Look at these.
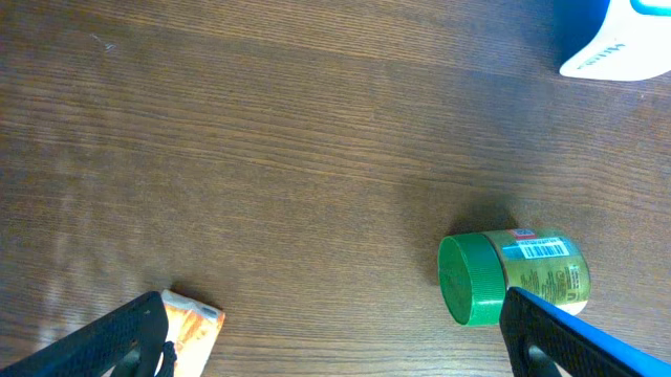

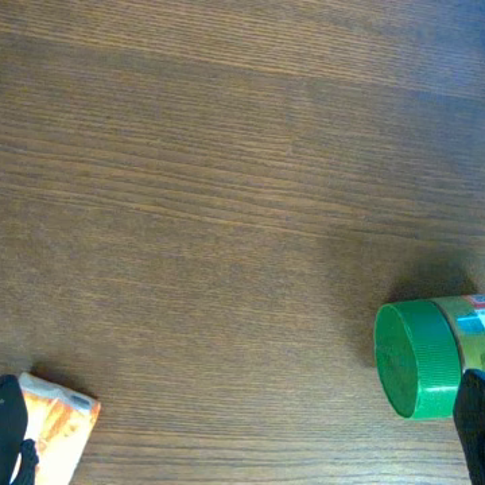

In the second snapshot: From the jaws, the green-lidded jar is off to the right as seen in the photo.
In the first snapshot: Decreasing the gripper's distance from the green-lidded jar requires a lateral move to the right.
